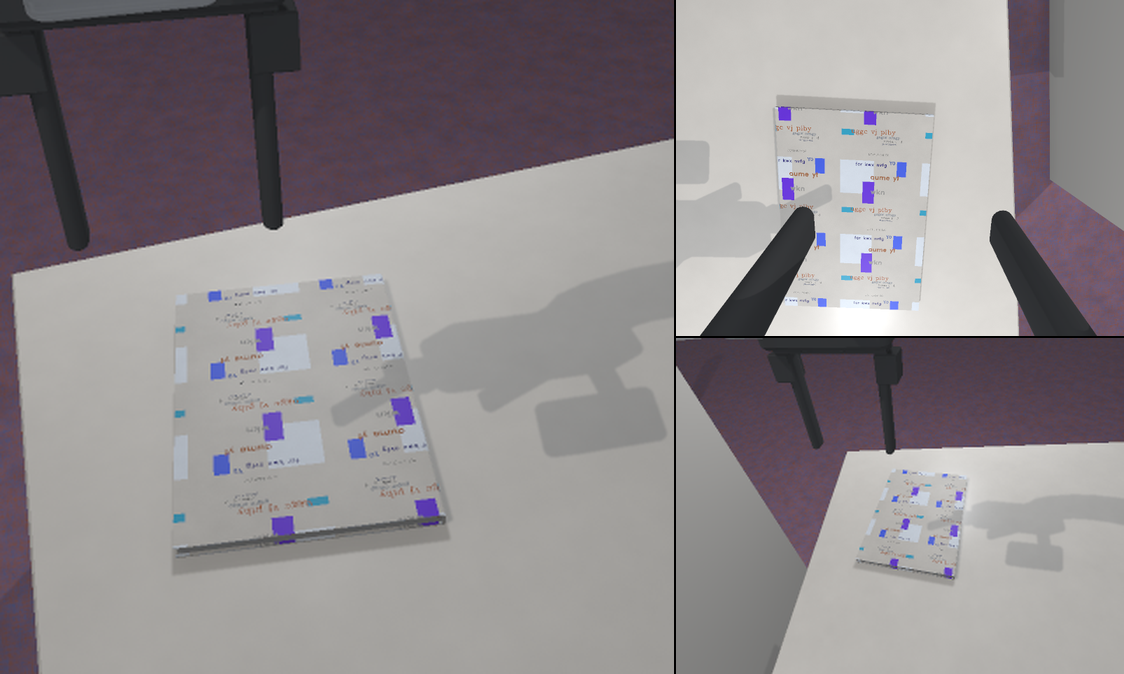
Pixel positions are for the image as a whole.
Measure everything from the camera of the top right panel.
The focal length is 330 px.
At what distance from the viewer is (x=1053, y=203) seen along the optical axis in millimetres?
1077

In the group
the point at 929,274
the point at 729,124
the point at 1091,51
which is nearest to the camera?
the point at 729,124

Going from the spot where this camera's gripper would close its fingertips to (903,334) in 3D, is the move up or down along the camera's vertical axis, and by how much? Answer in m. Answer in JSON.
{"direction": "down", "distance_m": 0.191}

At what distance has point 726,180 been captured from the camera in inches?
14.64

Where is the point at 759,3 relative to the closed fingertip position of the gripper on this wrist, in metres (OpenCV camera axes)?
(-0.139, -0.187, 0.170)

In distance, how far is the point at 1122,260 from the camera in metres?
1.136

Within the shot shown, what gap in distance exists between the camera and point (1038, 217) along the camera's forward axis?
1.091m

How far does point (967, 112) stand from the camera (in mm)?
352

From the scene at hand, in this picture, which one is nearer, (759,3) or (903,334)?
(759,3)

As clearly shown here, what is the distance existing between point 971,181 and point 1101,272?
41.46 inches

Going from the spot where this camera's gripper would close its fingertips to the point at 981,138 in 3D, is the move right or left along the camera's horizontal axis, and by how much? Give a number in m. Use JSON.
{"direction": "right", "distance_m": 0.088}

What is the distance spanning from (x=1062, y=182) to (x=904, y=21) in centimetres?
81.8

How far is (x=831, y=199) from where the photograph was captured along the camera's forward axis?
368mm

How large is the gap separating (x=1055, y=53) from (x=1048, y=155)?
30.5 cm

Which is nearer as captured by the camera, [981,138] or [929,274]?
[981,138]

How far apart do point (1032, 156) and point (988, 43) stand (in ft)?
2.556

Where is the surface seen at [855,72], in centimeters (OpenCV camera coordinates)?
(-4.6, -9.8, 34.0)

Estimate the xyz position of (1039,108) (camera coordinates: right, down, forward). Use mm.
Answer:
(421, -178, 993)

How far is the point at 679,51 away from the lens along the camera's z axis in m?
0.334

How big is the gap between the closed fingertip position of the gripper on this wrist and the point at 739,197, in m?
0.292

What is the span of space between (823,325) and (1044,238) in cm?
90.3

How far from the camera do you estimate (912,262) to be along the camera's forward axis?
39.0 centimetres

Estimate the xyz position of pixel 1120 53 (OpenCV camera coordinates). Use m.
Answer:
(0.434, -0.224, 0.649)

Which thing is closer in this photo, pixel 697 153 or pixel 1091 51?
pixel 697 153

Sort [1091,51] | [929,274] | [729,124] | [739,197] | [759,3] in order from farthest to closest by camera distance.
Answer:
1. [1091,51]
2. [929,274]
3. [739,197]
4. [729,124]
5. [759,3]

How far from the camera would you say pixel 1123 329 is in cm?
121.5

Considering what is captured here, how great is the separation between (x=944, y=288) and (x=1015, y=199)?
2.415 feet
